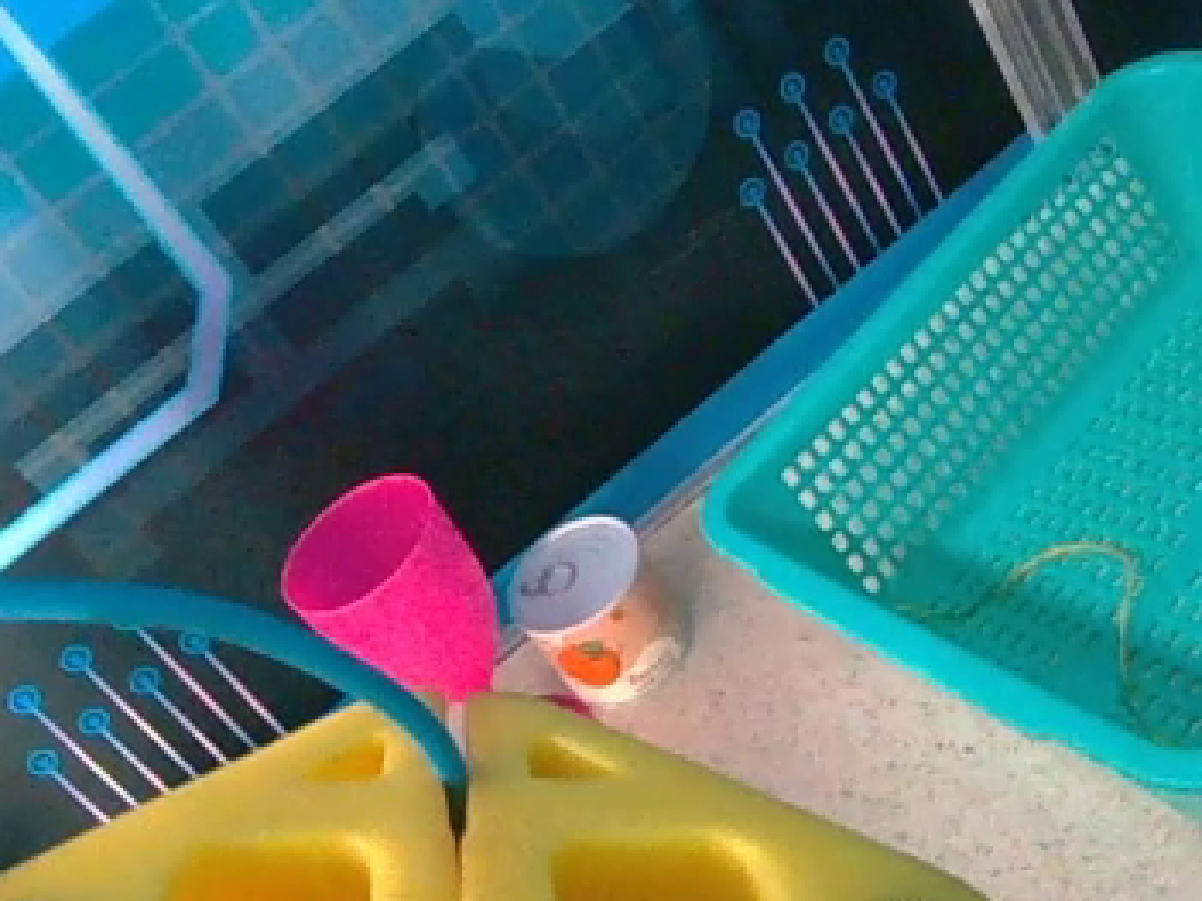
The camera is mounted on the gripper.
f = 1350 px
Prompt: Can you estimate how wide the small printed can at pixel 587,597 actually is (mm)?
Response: About 66 mm

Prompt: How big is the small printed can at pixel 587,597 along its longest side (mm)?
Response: About 92 mm

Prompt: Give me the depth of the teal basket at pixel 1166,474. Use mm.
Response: About 597 mm

